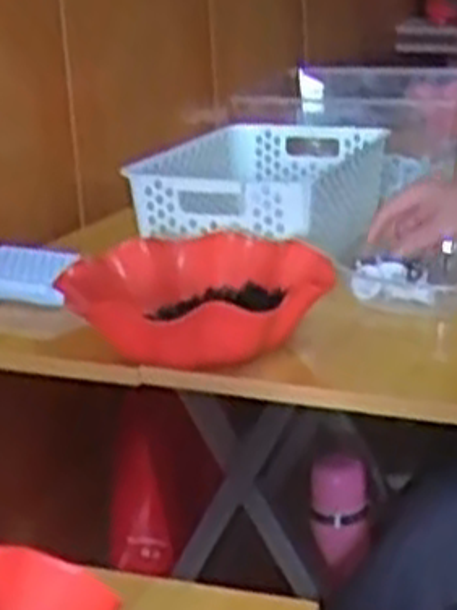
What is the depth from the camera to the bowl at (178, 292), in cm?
95.7
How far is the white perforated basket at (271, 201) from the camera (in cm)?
119.8
